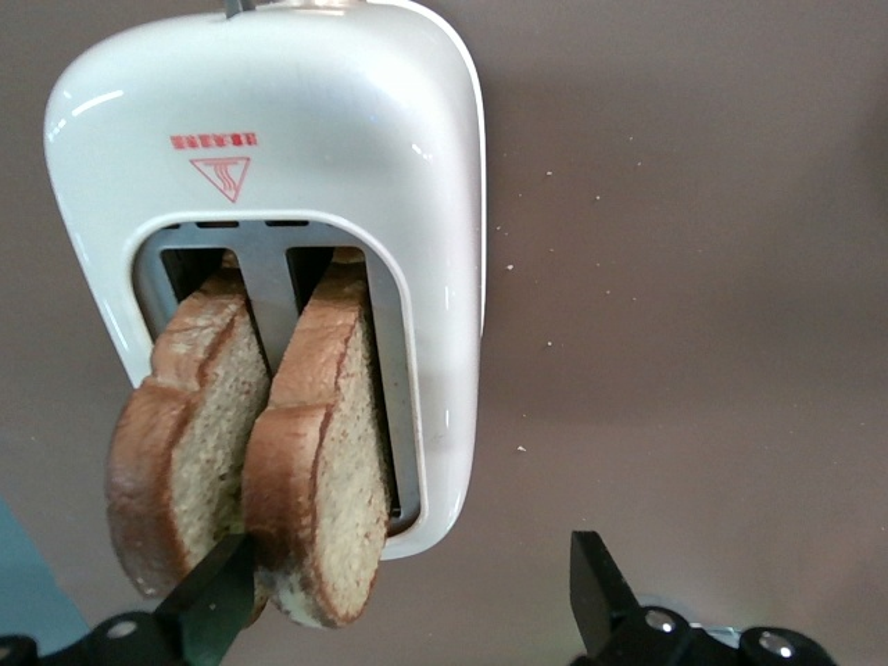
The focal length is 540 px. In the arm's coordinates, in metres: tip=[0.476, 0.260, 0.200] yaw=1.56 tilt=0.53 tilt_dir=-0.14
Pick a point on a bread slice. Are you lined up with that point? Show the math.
Bread slice: pixel (328, 453)
Spot straight below the gripper: (429, 434)
Offset right in the image ≈ -0.023 m
Offset up in the image ≈ 0.035 m, after correcting for the viewing angle (in raw pixels, the point is below the landing spot)
Image right, in the arm's axes = (cos(yaw), sin(yaw)) = (cos(1.56), sin(1.56)) = (0.011, 1.000)
Image up, in the arm's axes = (-sin(yaw), cos(yaw)) = (-1.000, 0.011)
Move = offset right * image right + offset up * image up = -0.023 * (0.011, 1.000) + 0.035 * (-1.000, 0.011) = (-0.035, -0.023) m
Target = tip + move = (0.476, 0.260) + (-0.035, -0.023) = (0.441, 0.237) m
Distance to move = sqrt((-0.035)^2 + (-0.023)^2) = 0.042 m
Lined up (within 0.02 m)? 0.042 >= 0.02, so no
